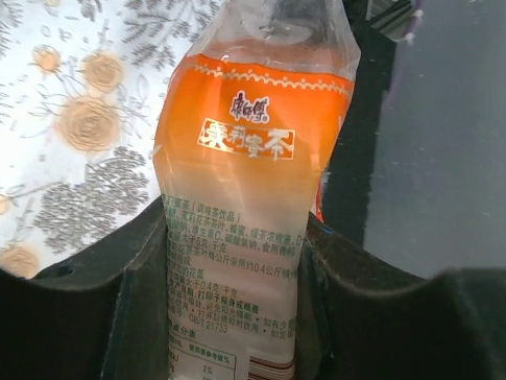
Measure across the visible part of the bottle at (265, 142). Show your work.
Real size ≈ 4.4 cm
Endpoints: (159, 122), (329, 155)
Size in pixels = √((329 - 159)² + (155 - 122)²) = 173 px
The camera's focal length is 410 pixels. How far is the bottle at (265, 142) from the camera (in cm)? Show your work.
Depth = focal length × real size / size in pixels = 410 × 4.4 / 173 = 10.4 cm
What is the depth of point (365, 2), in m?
0.442
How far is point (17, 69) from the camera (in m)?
0.278
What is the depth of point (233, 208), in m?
0.095
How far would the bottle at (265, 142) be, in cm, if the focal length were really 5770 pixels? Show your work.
Depth = focal length × real size / size in pixels = 5770 × 4.4 / 173 = 146.8 cm
